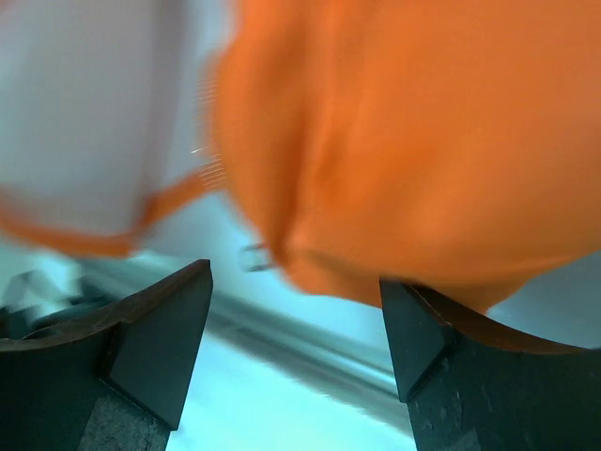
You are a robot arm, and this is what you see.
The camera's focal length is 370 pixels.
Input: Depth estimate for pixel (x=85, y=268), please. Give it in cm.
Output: 44.8cm
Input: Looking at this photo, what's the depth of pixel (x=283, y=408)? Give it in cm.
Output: 24.8cm
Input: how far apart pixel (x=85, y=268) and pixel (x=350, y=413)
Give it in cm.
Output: 38.6cm
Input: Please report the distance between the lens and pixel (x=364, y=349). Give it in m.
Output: 0.199m
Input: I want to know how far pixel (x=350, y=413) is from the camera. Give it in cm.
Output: 20.8cm
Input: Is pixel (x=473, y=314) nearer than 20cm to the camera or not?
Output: yes
